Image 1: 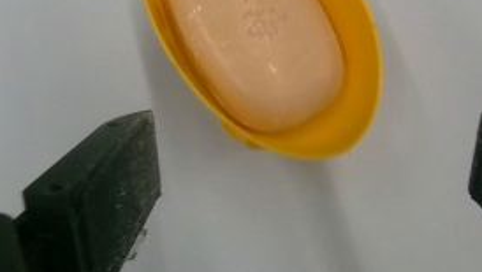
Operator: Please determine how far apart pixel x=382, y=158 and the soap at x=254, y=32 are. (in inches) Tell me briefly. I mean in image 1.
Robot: Straight-line distance, pixel x=382, y=158 to the soap at x=254, y=32: 3.3 inches.
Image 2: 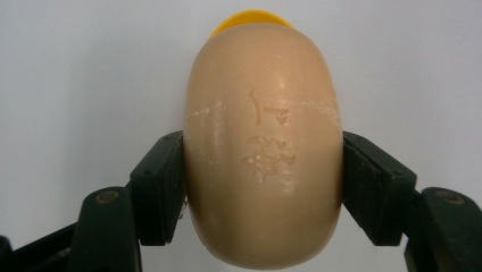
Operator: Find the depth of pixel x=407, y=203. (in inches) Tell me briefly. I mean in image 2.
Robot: Looking through the camera, pixel x=407, y=203 is about 2.7 inches away.
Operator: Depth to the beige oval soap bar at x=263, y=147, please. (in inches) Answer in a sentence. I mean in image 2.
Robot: From where the picture was taken, the beige oval soap bar at x=263, y=147 is about 3.0 inches away.
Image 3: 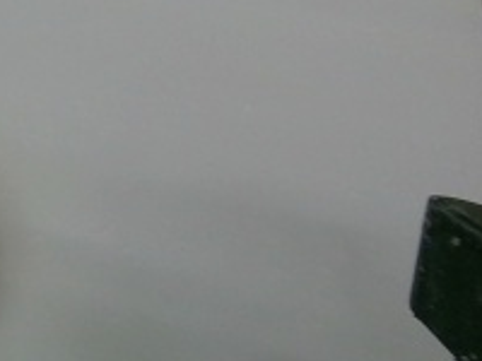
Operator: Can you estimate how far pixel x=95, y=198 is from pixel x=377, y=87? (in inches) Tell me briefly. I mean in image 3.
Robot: The distance from pixel x=377, y=87 to pixel x=95, y=198 is 4.2 inches.
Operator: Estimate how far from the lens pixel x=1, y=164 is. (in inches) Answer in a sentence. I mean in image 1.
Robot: Relative to the camera, pixel x=1, y=164 sits at a depth of 7.3 inches.
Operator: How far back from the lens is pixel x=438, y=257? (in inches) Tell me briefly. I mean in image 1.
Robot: The distance between the lens and pixel x=438, y=257 is 6.5 inches.
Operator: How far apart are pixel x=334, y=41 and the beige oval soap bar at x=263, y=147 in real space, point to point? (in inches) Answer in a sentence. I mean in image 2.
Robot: Going straight from pixel x=334, y=41 to the beige oval soap bar at x=263, y=147 covers 5.8 inches.
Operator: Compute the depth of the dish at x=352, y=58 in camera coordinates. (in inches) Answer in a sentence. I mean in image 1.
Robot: The z-distance from the camera to the dish at x=352, y=58 is 6.8 inches.
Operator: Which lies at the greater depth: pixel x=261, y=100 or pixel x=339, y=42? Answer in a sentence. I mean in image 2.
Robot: Looking at pixel x=261, y=100 and pixel x=339, y=42, the one further back is pixel x=339, y=42.
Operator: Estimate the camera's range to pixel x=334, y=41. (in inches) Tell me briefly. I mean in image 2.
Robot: In camera coordinates, pixel x=334, y=41 has a depth of 7.3 inches.
